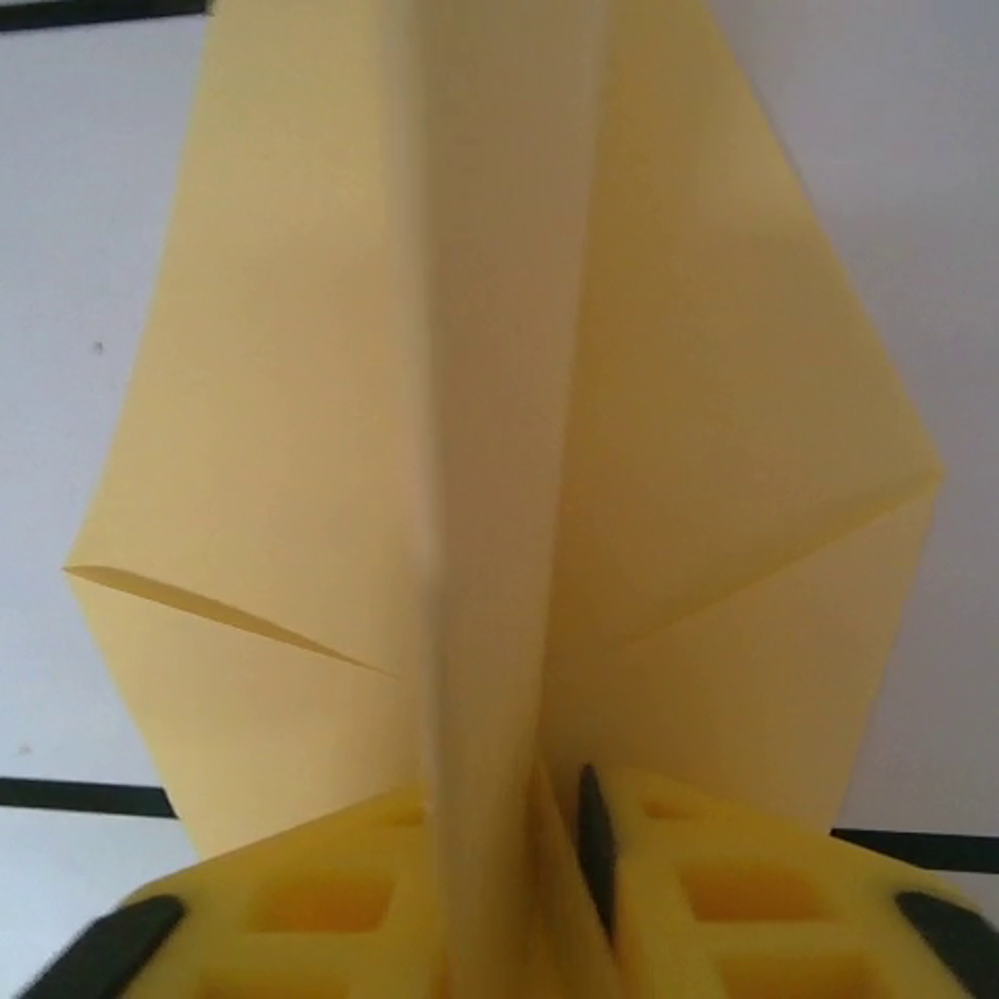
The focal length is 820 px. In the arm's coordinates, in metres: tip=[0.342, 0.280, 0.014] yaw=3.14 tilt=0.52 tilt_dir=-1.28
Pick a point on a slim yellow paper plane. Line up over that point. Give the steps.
Slim yellow paper plane: pixel (525, 456)
Where the gripper would land: (535, 811)
Gap right in the picture ≈ 0.001 m
Gap up in the picture ≈ 0.040 m
Picture right, in the arm's axes = (cos(yaw), sin(yaw)) = (cos(3.14), sin(3.14)) = (-1.000, 0.002)
Picture up, in the arm's axes = (-sin(yaw), cos(yaw)) = (-0.002, -1.000)
Move = gap right · picture right + gap up · picture up = 0.001 · (-1.000, 0.002) + 0.040 · (-0.002, -1.000) = (-0.001, -0.040) m
Target = tip + move = (0.342, 0.280) + (-0.001, -0.040) = (0.341, 0.240) m
Length of the move = √((-0.001)² + (-0.040)²) = 0.040 m
Lined up before moving (within 0.02 m)? 0.040 ≥ 0.02, so no
